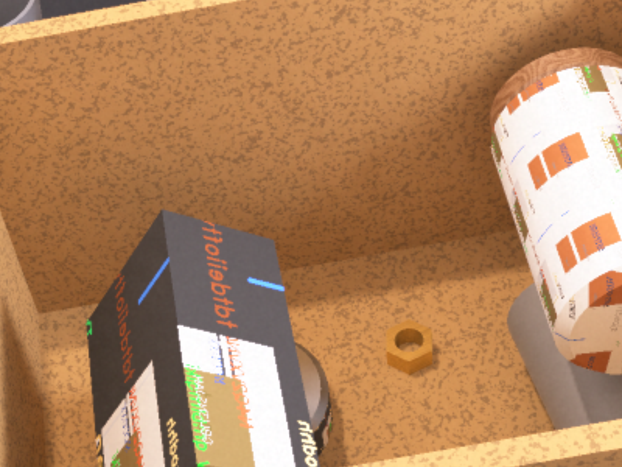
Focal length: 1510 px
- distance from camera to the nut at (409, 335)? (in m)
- 0.875 m.
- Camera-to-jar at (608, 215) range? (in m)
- 0.715 m.
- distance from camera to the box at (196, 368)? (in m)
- The depth is 0.700 m.
